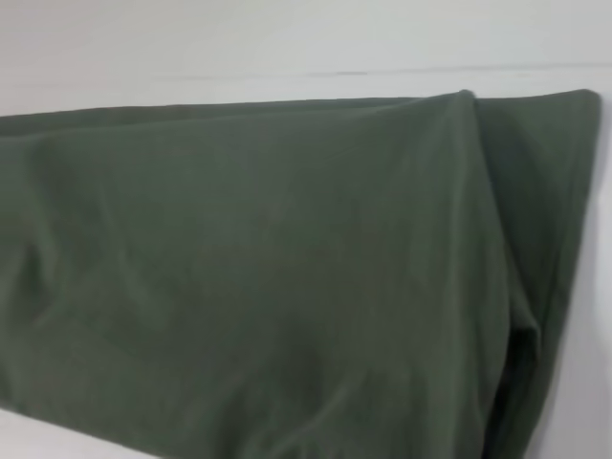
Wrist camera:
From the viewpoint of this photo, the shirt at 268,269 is 32cm away.
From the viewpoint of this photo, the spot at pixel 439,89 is 36cm away.
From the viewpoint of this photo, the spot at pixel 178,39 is 50cm away.
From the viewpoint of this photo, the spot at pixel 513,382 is 25cm away.
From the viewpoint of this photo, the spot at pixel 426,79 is 37cm away.
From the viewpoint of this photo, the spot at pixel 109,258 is 37cm away.
